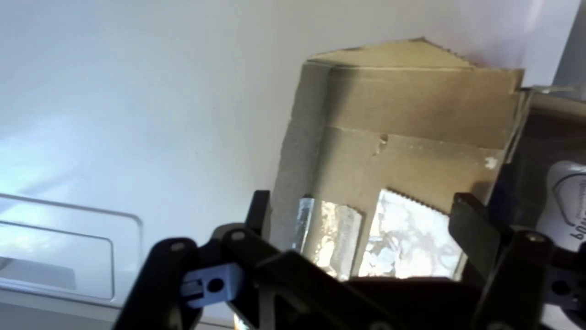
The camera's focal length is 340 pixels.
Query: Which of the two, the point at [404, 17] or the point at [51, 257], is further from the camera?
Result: The point at [51, 257] is more distant.
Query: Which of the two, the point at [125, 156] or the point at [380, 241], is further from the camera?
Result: The point at [125, 156] is more distant.
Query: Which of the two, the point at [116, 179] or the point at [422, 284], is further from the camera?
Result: The point at [116, 179] is more distant.
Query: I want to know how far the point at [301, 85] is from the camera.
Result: The camera is 19cm from the point at [301, 85].
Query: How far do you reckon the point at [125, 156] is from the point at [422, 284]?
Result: 39cm or so.
